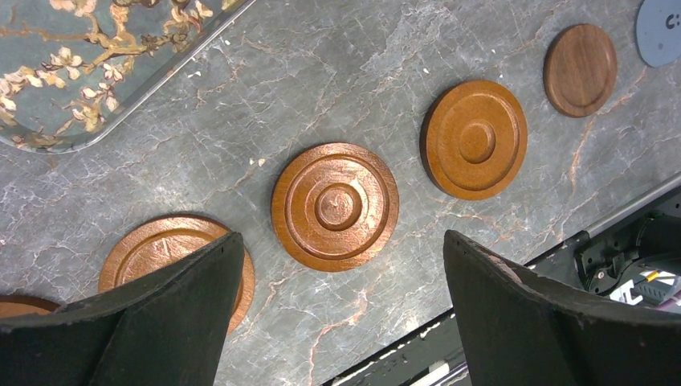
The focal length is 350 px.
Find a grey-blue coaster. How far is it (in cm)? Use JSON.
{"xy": [658, 22], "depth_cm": 36.8}
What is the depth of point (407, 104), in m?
0.303
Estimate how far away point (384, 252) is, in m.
0.318
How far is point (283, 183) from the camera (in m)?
0.273
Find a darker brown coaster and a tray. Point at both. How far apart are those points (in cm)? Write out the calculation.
Darker brown coaster: pixel (334, 196), depth ≈ 29.0 cm
Tray: pixel (88, 48), depth ≈ 22.9 cm
Difference in the image plane ≈ 18.9 cm
Depth difference = 29.0 - 22.9 = 6.1 cm
Straight-line distance = √(difference in the image plane² + depth difference²) = √(18.9² + 6.1²) = 19.9 cm
